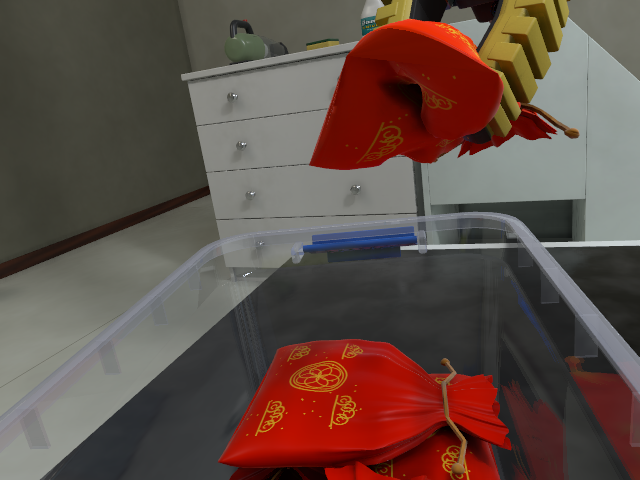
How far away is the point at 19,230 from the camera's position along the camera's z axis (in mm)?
2572

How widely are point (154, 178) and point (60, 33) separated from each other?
1056mm

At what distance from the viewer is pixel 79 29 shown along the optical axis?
292.1 centimetres

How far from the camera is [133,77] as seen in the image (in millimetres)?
3307

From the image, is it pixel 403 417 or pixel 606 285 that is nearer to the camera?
pixel 403 417

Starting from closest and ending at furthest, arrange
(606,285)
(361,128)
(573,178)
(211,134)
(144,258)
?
(361,128) < (606,285) < (573,178) < (211,134) < (144,258)

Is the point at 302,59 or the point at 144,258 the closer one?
the point at 302,59

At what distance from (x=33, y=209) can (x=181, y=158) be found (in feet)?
4.23

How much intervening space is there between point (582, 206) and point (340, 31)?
2.40 meters

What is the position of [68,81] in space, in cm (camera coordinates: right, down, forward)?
(-147.3, -92.9, 284.9)

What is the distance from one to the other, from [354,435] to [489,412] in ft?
0.26

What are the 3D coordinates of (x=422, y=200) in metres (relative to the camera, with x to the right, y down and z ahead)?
(0.341, -0.131, 1.617)

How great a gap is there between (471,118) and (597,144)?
1309 mm

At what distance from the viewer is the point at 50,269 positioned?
251.4cm

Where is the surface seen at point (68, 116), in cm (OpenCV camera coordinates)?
(-147.2, -72.3, 284.7)

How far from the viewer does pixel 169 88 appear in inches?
142.85

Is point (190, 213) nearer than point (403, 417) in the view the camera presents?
No

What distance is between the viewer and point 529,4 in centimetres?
19.8

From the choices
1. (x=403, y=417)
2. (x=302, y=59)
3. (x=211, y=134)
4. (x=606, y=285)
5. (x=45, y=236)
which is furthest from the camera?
(x=45, y=236)

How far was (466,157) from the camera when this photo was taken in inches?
55.80

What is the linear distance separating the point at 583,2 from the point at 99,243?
10.259ft

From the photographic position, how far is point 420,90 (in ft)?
0.67

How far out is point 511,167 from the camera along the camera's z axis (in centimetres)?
137.8
